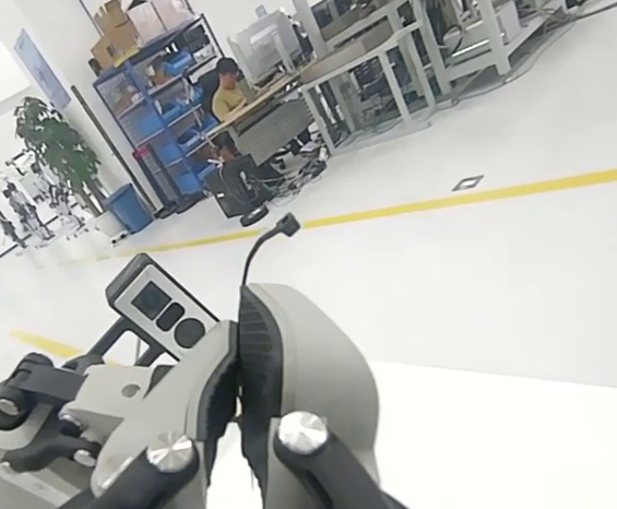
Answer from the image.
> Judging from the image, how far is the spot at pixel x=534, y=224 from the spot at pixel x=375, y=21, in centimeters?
approximately 240.4 cm
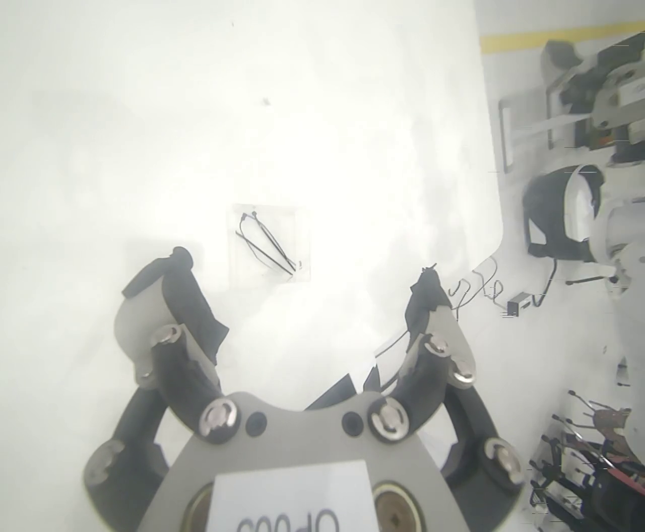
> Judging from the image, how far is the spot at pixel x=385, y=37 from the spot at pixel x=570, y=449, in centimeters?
approximately 474.9 cm
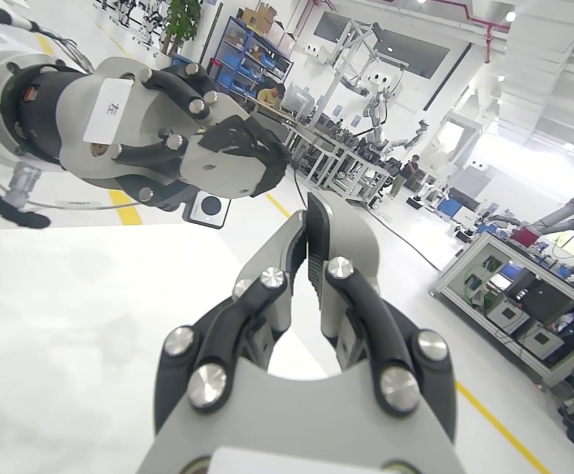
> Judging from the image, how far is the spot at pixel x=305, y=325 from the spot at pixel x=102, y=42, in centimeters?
approximately 491.2 cm
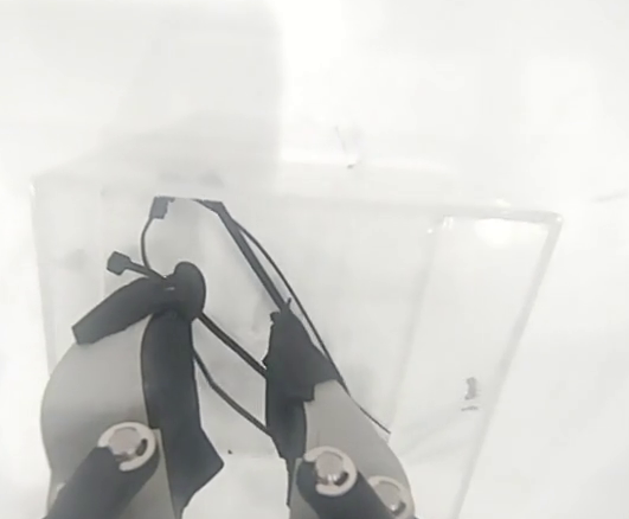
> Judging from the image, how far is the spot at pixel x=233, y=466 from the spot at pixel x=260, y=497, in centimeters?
approximately 1.6 cm
